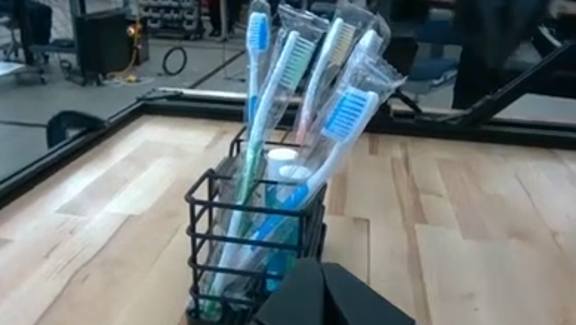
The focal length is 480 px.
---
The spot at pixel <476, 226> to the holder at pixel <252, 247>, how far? The distance is about 29.3 centimetres.
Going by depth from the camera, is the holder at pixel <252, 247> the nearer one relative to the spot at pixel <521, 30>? Yes
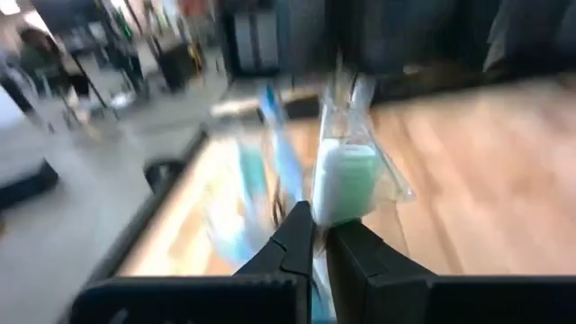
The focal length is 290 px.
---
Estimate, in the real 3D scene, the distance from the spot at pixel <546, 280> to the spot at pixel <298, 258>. 4.3 centimetres
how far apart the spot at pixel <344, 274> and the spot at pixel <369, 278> They're about 1.6 centimetres apart.
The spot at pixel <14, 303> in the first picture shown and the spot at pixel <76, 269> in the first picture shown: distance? Best guess: 5.6 centimetres.
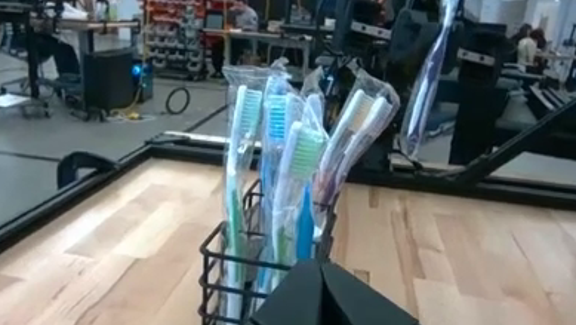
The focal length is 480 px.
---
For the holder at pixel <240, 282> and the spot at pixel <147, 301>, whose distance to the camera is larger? I'd go with the spot at pixel <147, 301>.
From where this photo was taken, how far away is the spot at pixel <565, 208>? It's 74.0 centimetres away.
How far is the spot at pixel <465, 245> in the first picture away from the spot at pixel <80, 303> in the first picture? My estimate is 35.4 centimetres.
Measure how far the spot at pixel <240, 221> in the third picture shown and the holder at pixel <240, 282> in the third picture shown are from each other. About 4.2 centimetres apart.
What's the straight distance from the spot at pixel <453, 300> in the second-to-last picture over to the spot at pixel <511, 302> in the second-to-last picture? 0.7 centimetres
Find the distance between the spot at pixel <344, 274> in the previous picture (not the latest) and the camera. Its depth is about 7.4 centimetres.
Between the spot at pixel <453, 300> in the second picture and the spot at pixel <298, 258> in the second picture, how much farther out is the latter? That's about 3.0 centimetres.
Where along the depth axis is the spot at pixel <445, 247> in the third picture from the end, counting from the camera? The spot at pixel <445, 247> in the third picture from the end sits about 46.5 centimetres away.
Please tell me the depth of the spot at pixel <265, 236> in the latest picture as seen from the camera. Approximately 31.2 centimetres.
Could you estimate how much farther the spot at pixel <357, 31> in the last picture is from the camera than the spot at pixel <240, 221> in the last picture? It's 25.1 centimetres deeper.
